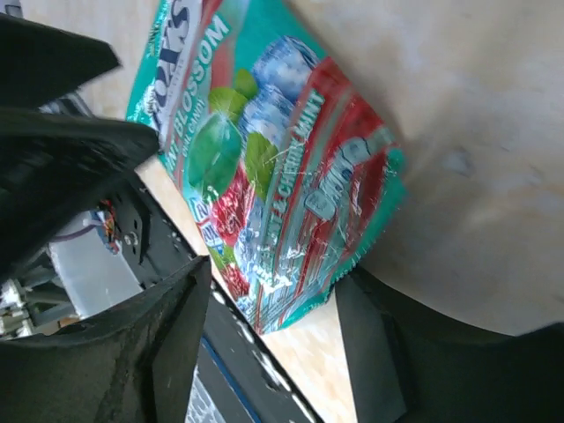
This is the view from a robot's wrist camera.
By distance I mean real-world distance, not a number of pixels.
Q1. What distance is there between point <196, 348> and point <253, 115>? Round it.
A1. 9 cm

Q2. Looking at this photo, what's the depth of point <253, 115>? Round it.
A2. 13 cm

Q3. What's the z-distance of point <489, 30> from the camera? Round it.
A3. 9 cm

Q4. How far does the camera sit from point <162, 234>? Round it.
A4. 29 cm

